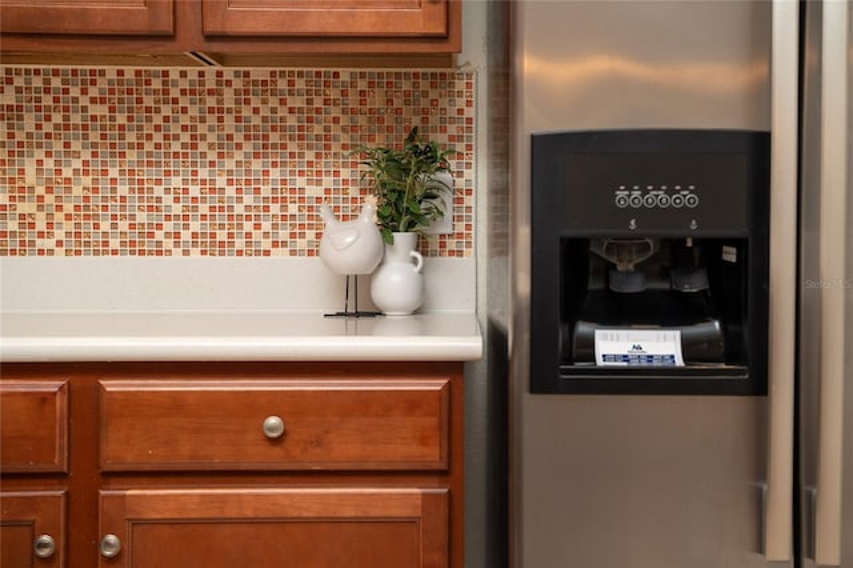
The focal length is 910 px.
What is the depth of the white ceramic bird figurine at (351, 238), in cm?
178.3
